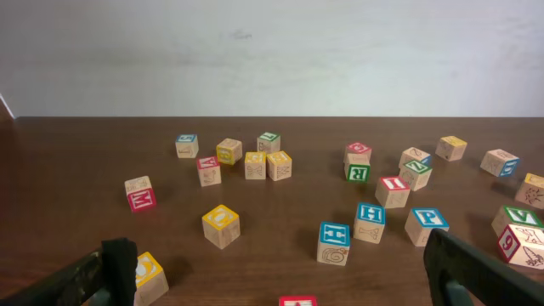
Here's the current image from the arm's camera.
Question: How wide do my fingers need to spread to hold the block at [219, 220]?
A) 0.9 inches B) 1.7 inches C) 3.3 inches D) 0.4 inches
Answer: B

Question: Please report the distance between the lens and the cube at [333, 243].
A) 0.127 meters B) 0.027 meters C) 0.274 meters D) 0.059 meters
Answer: C

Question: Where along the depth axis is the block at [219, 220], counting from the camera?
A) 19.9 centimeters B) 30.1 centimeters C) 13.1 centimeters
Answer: B

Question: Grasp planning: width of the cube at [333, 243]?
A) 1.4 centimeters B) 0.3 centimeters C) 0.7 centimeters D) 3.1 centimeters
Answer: D

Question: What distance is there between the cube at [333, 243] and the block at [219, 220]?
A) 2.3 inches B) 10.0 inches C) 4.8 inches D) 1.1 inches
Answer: C

